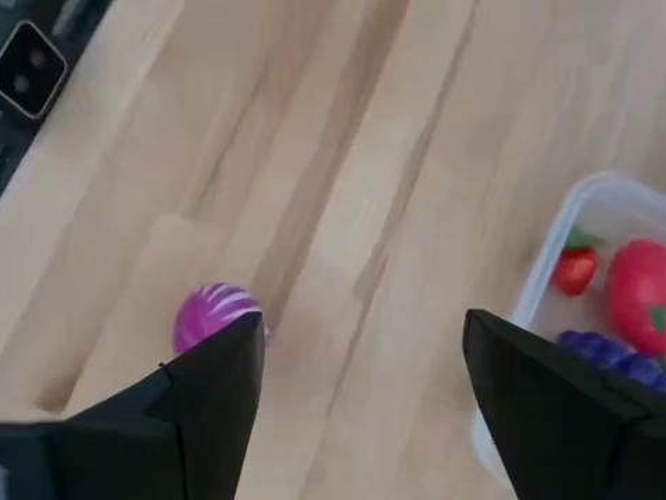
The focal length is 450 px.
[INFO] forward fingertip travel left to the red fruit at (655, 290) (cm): 12.5
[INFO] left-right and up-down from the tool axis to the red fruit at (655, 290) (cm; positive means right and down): [17.4, 5.0]
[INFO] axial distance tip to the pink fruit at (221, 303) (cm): 10.4
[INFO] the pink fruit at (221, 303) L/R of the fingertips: left
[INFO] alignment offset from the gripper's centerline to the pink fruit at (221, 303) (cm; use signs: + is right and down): [-5.9, 4.7]
